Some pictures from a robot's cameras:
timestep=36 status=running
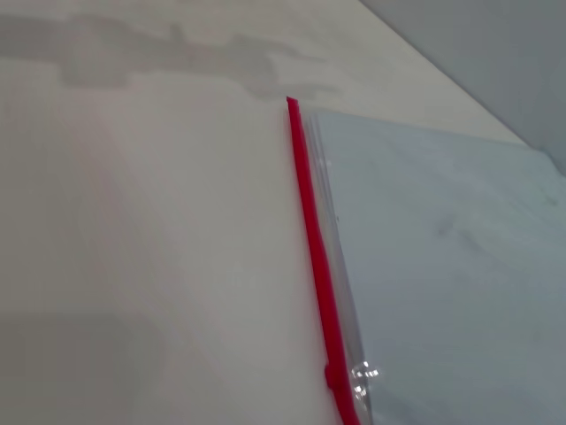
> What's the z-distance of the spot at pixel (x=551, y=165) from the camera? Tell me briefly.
Maybe 44.6 cm.
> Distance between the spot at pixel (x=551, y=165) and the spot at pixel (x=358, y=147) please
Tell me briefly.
The distance is about 17.4 cm.
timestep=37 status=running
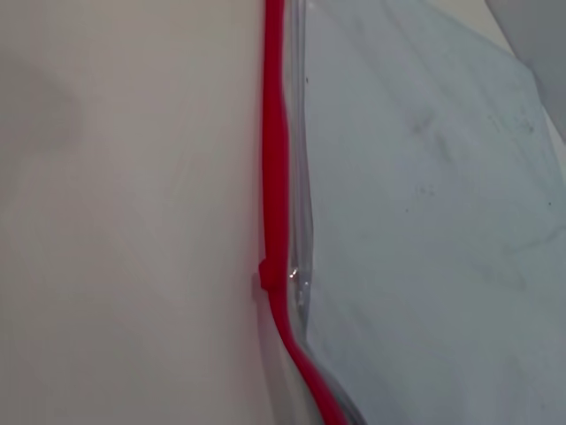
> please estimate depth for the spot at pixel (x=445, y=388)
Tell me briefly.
I'd say 23.1 cm.
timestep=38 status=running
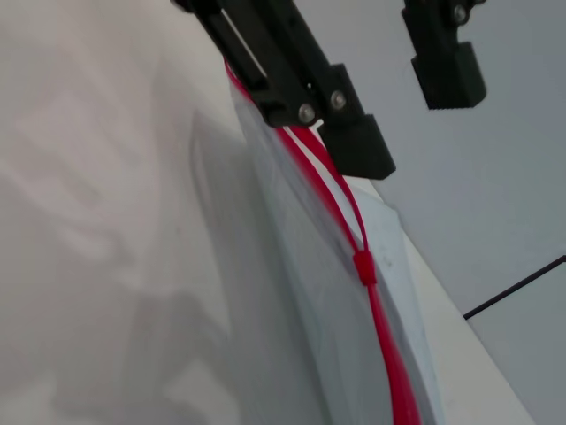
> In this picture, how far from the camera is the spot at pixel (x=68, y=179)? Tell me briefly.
That's 27.6 cm.
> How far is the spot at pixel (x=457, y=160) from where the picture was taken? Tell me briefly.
Looks like 41.3 cm.
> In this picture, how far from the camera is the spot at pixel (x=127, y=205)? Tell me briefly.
I'd estimate 28.8 cm.
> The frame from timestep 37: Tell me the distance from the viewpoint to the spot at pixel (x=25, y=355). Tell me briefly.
Somewhere near 14.5 cm.
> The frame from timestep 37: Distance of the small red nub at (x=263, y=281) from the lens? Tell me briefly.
Around 19.6 cm.
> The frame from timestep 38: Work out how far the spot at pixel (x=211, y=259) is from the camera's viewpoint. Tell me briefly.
Around 30.1 cm.
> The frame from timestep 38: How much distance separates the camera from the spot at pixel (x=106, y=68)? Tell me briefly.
The spot at pixel (x=106, y=68) sits about 34.0 cm away.
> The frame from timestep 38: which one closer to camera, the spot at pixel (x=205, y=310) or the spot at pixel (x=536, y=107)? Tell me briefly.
I'd say the spot at pixel (x=205, y=310).
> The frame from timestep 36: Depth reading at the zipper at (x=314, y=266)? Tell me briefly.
Approximately 29.6 cm.
